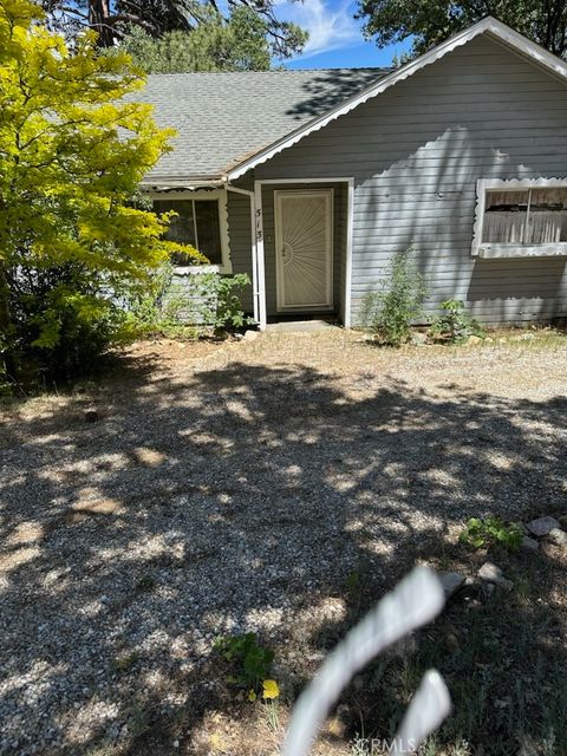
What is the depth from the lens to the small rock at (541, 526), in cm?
321.8
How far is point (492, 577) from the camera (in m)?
2.803
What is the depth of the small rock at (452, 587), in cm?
272.3
